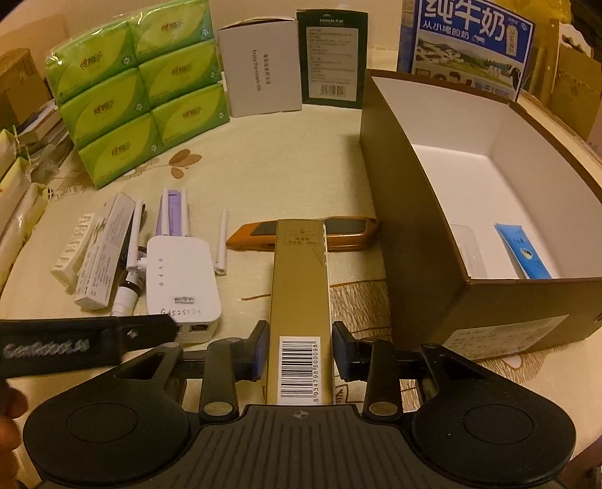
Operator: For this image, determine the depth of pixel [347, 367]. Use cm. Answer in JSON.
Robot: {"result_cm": 9.7}
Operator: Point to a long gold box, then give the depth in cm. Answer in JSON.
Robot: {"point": [301, 278], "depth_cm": 14.2}
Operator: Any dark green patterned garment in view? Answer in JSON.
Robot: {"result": false}
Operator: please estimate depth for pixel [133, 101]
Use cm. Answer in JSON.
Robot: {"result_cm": 31.8}
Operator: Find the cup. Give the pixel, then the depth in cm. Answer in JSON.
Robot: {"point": null, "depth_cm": null}
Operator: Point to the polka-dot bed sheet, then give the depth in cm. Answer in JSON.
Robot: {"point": null, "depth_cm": null}
